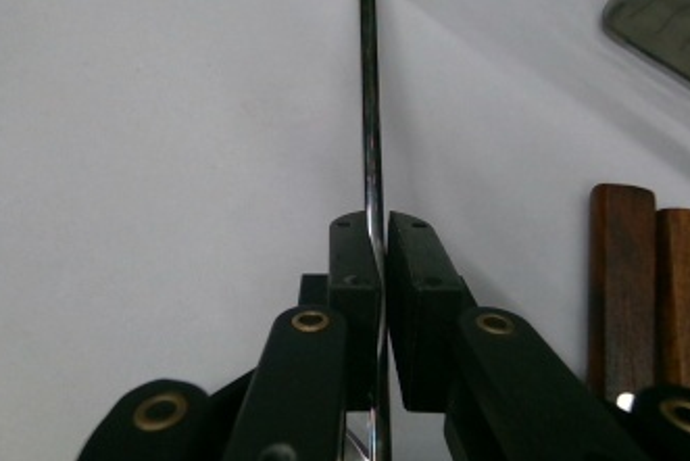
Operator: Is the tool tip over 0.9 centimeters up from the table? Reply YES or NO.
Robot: YES
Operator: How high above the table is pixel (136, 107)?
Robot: Relative to the table, the height of pixel (136, 107) is 0.0 centimeters.
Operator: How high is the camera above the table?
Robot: The lens's height over the table is 12.6 centimeters.
